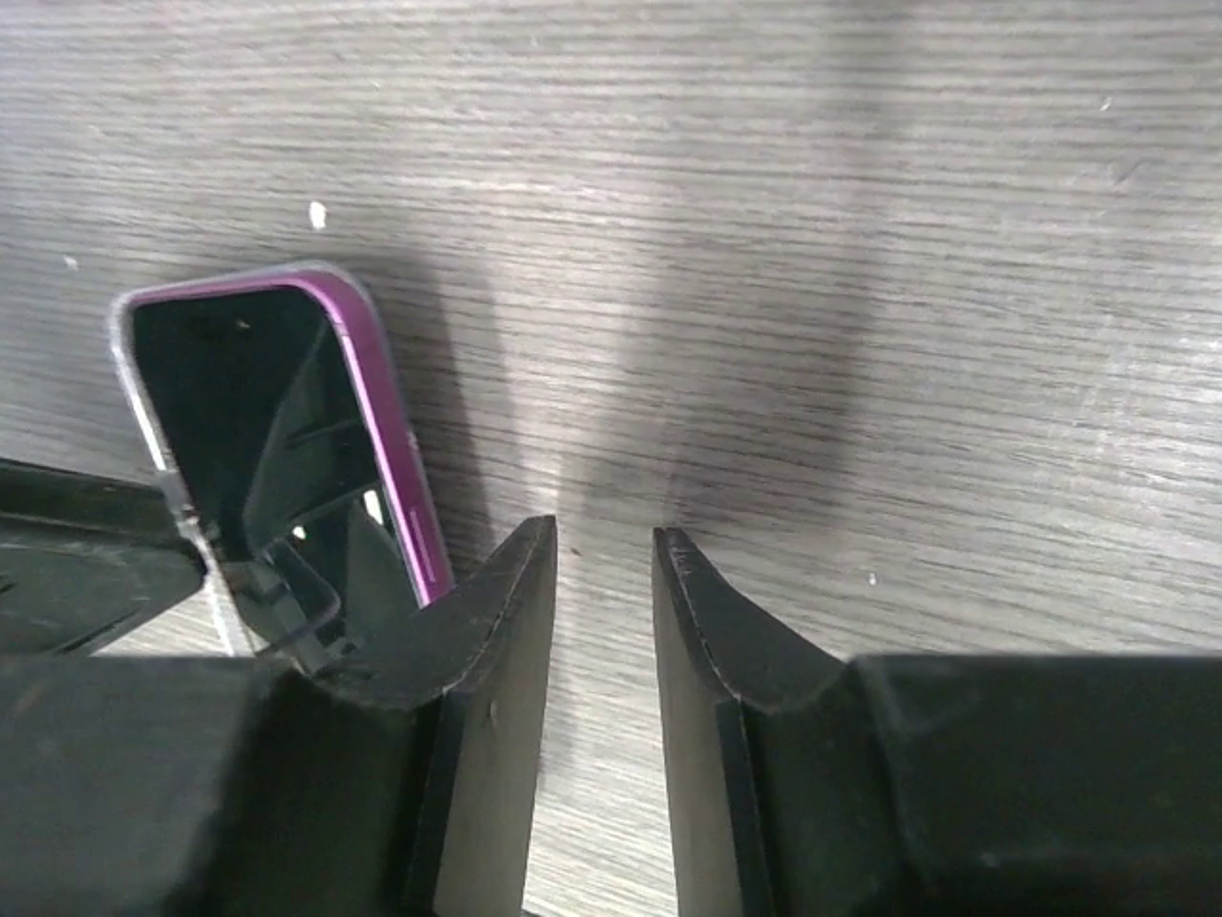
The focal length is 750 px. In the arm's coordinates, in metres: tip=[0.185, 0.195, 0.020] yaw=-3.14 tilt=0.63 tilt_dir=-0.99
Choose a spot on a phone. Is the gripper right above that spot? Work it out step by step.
Phone: pixel (249, 413)
Spot straight below the gripper: (616, 529)
Offset right in the picture ≈ -0.079 m
Offset up in the picture ≈ 0.021 m
Picture right, in the arm's axes = (cos(yaw), sin(yaw)) = (cos(-3.14), sin(-3.14)) = (-1.000, -0.002)
Picture up, in the arm's axes = (-sin(yaw), cos(yaw)) = (0.002, -1.000)
Move = offset right × picture right + offset up × picture up = -0.079 × (-1.000, -0.002) + 0.021 × (0.002, -1.000) = (0.079, -0.021) m
Goal = tip + move = (0.185, 0.195) + (0.079, -0.021) = (0.264, 0.174) m
Length of the move = √(0.079² + (-0.021)²) = 0.082 m
Lined up (within 0.02 m)? 0.082 ≥ 0.02, so no
